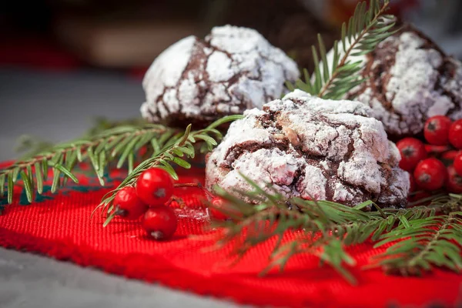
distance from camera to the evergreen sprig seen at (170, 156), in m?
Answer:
0.214 m
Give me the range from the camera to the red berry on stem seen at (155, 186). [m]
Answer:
0.194 m
